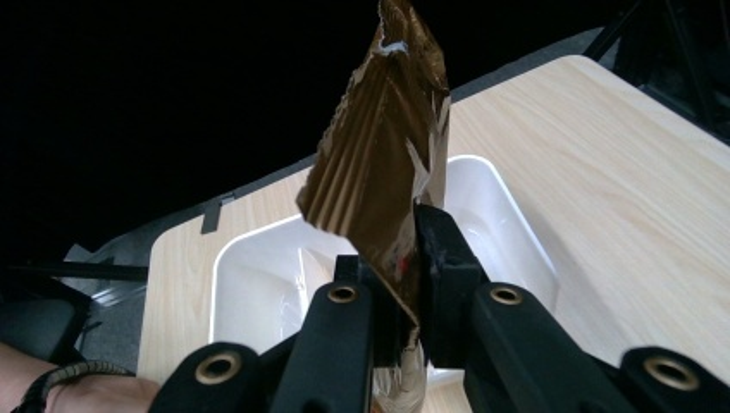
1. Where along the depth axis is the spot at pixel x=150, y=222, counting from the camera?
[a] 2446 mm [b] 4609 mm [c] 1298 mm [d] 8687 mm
[c] 1298 mm
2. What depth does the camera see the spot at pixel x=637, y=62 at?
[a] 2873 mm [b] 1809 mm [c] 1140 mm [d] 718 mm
[c] 1140 mm
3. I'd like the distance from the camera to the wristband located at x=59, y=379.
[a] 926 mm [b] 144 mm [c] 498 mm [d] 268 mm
[d] 268 mm
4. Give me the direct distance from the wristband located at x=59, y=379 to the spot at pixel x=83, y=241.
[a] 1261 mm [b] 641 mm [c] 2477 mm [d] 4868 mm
[a] 1261 mm
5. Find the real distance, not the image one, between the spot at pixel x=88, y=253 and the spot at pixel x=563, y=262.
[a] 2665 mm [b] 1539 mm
[b] 1539 mm
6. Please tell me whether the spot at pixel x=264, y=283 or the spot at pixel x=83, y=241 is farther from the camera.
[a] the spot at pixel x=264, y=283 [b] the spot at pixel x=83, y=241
[b] the spot at pixel x=83, y=241
